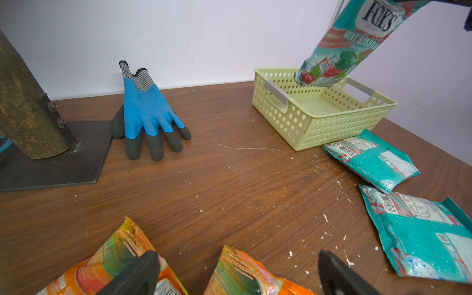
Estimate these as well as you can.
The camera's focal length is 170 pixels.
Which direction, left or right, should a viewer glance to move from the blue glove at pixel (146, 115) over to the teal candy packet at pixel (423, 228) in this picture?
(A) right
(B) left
(A) right
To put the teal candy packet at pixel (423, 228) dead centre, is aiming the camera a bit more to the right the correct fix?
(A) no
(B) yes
(B) yes
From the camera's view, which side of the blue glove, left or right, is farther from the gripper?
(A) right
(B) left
(B) left
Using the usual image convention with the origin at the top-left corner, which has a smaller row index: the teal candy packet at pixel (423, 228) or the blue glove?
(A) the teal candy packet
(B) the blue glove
(B) the blue glove
